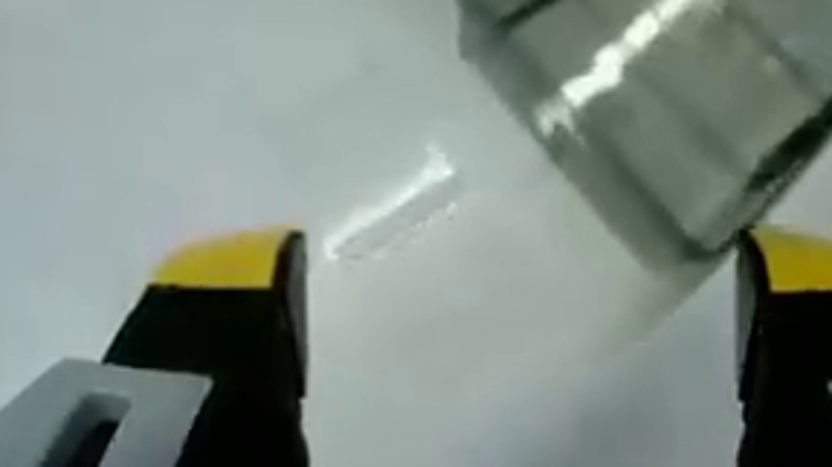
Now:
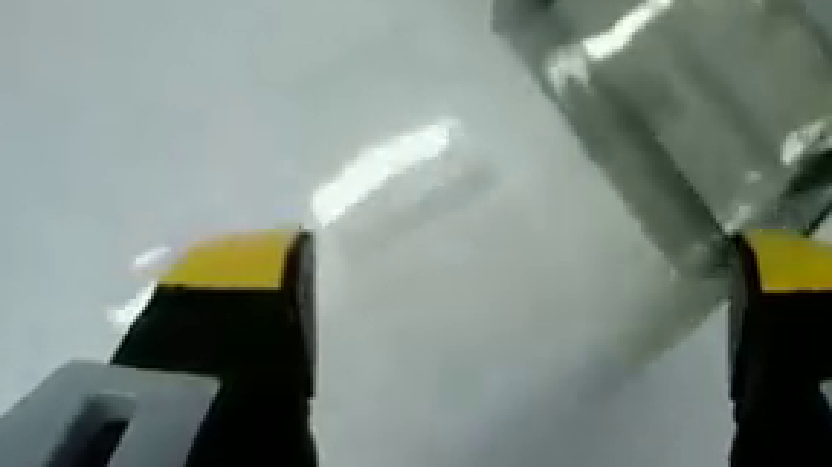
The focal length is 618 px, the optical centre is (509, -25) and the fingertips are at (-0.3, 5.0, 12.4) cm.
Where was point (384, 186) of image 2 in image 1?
[362, 210]
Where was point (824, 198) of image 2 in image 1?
[770, 190]
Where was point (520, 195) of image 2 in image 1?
[493, 209]
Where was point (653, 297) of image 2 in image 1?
[626, 298]
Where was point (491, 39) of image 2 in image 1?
[460, 66]
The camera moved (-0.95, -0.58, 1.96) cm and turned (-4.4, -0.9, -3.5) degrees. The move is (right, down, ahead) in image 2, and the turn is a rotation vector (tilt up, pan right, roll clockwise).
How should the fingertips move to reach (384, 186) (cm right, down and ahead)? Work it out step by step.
Match in image 1: (362, 210)
Lens distortion: too large to triangulate
Depth by eye ≈ 17.7 cm
Right of the camera ≈ -3.8 cm
Down from the camera ≈ 6.4 cm
Offset = (right, down, depth) - fingertips = (-3.8, 6.4, 17.7) - (-0.3, 5.0, 12.4) = (-3.5, 1.4, 5.3) cm
If I closed now, would that point be between the fingertips? no
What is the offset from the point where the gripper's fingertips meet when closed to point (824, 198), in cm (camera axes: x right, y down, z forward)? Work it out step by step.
Match in image 1: (770, 190)
Lens distortion: too large to triangulate
Depth by eye ≈ 15.0 cm
Right of the camera ≈ 8.9 cm
Down from the camera ≈ 6.3 cm
Offset = (right, down, depth) - fingertips = (8.9, 6.3, 15.0) - (-0.3, 5.0, 12.4) = (9.2, 1.3, 2.6) cm
If I closed now, would that point be between the fingertips? no
